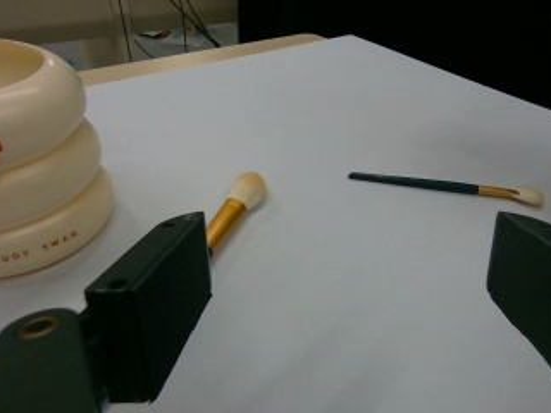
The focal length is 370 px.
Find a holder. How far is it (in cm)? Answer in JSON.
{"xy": [16, 172], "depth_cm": 16.9}
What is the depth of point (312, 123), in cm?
38.0
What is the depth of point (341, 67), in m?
0.514
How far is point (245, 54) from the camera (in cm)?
56.6
